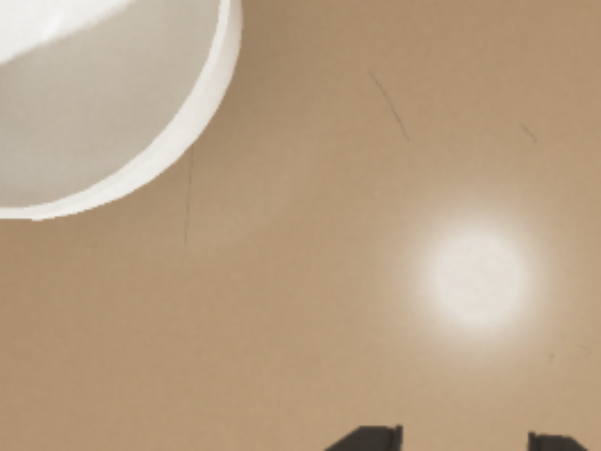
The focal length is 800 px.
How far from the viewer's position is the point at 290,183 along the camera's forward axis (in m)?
0.28

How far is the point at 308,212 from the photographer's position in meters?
0.27

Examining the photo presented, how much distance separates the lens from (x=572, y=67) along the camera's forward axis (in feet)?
0.81

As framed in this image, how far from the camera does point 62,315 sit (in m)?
0.30

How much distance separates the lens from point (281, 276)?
27.2cm

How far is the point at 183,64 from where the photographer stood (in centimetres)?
29.3

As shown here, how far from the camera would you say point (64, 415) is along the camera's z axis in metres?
0.29

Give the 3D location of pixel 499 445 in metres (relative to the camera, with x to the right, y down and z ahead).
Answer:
(0.059, 0.065, 0.239)

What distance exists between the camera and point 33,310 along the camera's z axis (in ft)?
0.99
